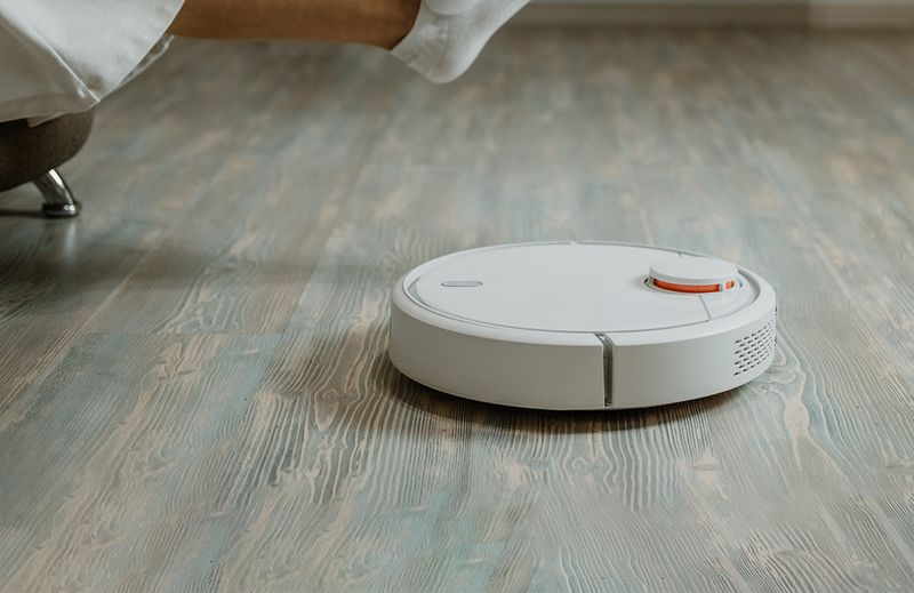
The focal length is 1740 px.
Length of the circular lid on vacuum at (579,288)? No need to be exact.
Answer:
around 0.3 m
how long the robot vacuum cleaner at (580,325) in real life
No need to be exact.
Answer:
around 0.3 m
How far back from the lens is the side air vent grille at (753,349)? No need to be exact.
Answer:
around 1.6 m
The robot vacuum cleaner at (580,325) to the circular lid on vacuum at (579,288), how far? No need to be exact.
Answer:
around 0.1 m
